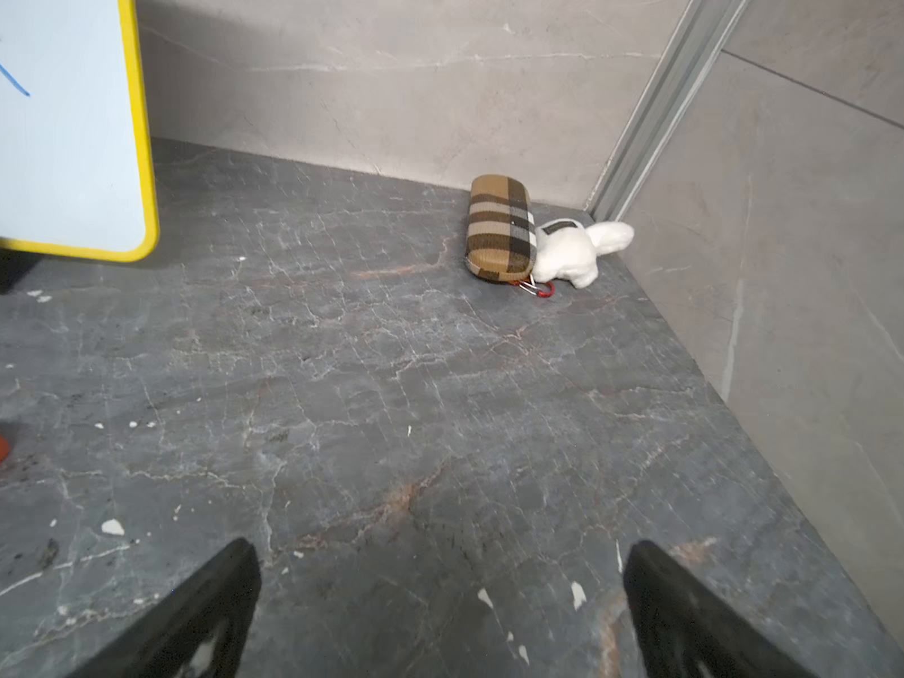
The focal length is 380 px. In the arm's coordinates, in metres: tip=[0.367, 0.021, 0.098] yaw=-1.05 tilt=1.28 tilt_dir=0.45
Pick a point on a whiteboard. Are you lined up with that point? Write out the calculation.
Whiteboard: at (37, 125)
Spot straight below the gripper: (398, 636)
Error right in the picture ≈ -0.219 m
Error up in the picture ≈ 0.177 m
Picture right, in the arm's axes = (cos(yaw), sin(yaw)) = (cos(-1.05), sin(-1.05)) = (0.498, -0.867)
Picture up, in the arm's axes = (-sin(yaw), cos(yaw)) = (0.867, 0.498)
Move = error right · picture right + error up · picture up = -0.219 · (0.498, -0.867) + 0.177 · (0.867, 0.498) = (0.044, 0.278) m
Target = tip + move = (0.367, 0.021) + (0.044, 0.278) = (0.411, 0.299) m
Length of the move = √(0.044² + 0.278²) = 0.281 m
Lined up (within 0.02 m)? 0.281 ≥ 0.02, so no
